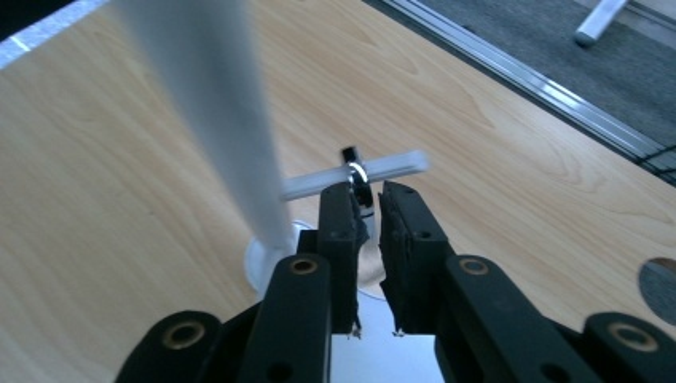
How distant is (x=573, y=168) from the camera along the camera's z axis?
0.953 feet

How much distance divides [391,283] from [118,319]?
23.1 cm

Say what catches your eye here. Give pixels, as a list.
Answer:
- thin white crossbar (396, 166)

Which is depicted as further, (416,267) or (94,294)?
(94,294)

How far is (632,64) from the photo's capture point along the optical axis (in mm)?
1182

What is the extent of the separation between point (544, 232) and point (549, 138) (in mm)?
89

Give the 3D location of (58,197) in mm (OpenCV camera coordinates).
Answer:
(-219, 5, 269)

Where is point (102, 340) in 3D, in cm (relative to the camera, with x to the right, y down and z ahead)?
(-15.8, 10.1, 23.1)

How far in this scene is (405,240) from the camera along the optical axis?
79 mm

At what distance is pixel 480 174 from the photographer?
28.6 centimetres

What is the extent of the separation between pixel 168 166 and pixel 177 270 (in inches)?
3.41

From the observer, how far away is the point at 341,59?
12.92 inches

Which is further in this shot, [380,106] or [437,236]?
[380,106]

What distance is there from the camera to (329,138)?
0.296 m

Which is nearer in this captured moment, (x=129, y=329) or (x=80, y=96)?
(x=129, y=329)

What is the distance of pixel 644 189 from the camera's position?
0.936 feet

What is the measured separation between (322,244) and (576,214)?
10.88 inches

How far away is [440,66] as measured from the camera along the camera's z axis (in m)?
0.329
